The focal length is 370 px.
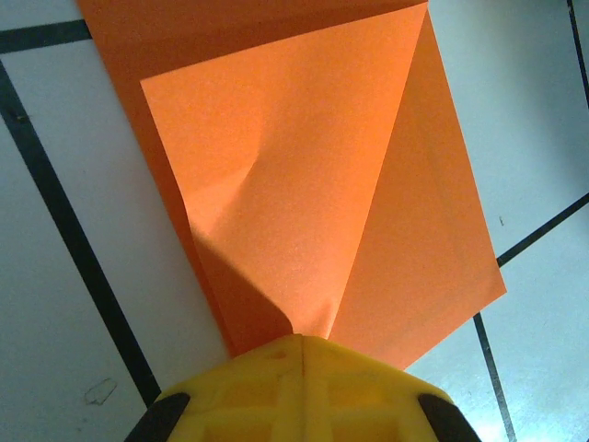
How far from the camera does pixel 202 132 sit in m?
0.08

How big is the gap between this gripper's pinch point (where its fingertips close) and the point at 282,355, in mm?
16

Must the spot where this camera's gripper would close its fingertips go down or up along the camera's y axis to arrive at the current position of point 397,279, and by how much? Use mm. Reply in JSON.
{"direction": "up", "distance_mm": 17}

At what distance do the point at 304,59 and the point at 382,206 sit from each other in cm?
4.5

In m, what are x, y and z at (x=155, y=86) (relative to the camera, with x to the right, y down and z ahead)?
(-0.028, -0.028, 0.075)

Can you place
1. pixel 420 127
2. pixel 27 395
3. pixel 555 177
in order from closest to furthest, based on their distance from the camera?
pixel 27 395
pixel 420 127
pixel 555 177

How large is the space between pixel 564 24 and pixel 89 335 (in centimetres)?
20.0

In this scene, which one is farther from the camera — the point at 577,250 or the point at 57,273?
the point at 577,250

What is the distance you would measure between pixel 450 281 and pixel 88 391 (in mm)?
106

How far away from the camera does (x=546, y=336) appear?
0.14 metres

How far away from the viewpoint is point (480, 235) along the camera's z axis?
0.13 m

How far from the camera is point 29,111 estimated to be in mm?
70

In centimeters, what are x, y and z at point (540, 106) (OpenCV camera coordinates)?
(9.8, -4.6, 14.2)

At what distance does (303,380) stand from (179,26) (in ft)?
0.26

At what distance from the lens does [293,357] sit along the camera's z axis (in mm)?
78

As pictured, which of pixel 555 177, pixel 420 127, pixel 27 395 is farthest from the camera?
pixel 555 177

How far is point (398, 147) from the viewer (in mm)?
107

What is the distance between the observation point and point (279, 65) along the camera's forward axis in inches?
3.37

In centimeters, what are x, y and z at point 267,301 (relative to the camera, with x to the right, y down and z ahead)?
(-0.6, 1.9, 8.6)

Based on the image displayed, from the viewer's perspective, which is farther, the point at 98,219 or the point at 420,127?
the point at 420,127

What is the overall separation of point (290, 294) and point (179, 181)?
3.7 centimetres

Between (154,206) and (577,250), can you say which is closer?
(154,206)

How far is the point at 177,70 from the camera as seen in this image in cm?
7.6

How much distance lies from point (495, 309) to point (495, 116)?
0.07 meters

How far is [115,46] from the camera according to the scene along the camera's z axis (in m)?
0.08

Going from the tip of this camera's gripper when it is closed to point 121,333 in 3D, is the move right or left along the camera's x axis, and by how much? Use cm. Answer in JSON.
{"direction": "left", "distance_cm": 3.8}

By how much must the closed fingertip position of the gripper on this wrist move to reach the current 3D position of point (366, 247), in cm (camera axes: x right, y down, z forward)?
(1.9, -2.7, 0.9)
